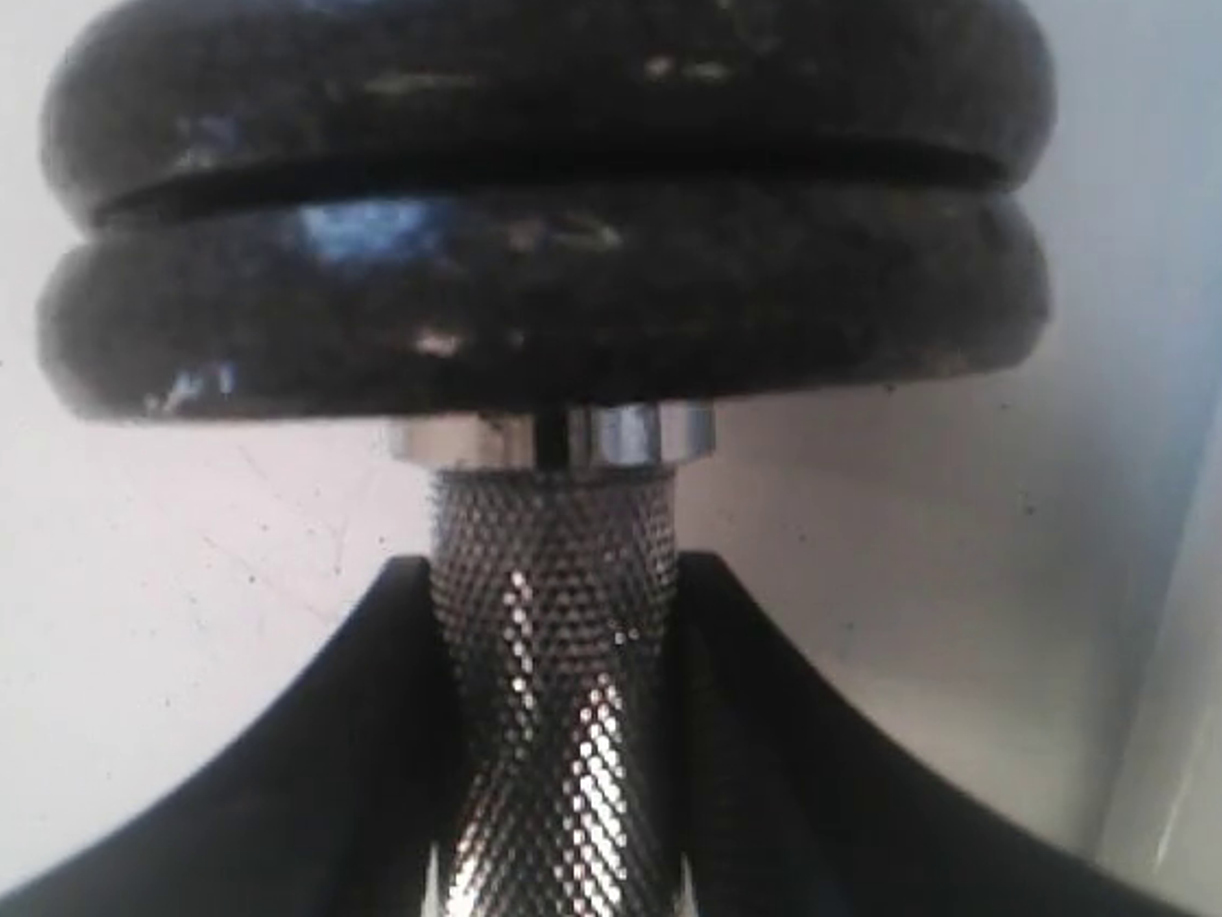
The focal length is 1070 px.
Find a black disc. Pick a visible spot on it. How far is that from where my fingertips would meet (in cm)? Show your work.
Where the fingertips would meet: at (551, 630), depth: about 12.0 cm
Black disc: at (594, 293), depth: about 5.8 cm
Forward = object depth - fingertip depth = 5.8 - 12.0 = -6.2 cm
Right of the fingertips: about 0.2 cm
Down from the fingertips: about -3.5 cm
Total distance = sqrt(forward^2 + right^2 + down^2) = sqrt((-6.2)^2 + 0.2^2 + (-3.5)^2) = 7.1 cm
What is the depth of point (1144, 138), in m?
0.132
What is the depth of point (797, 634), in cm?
14.9
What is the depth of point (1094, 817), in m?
0.132
